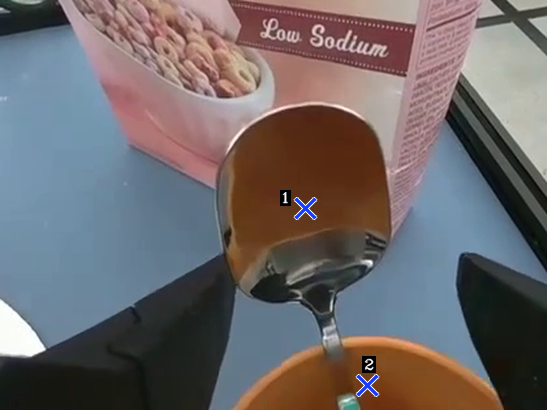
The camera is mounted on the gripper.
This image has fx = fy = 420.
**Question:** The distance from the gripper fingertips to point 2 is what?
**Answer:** I estimate 3.4 cm.

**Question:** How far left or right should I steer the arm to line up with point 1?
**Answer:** I'd say 1.0 cm to the left.

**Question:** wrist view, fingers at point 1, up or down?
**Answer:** Move up in the image.

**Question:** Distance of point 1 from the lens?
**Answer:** 8.6 cm, roughly.

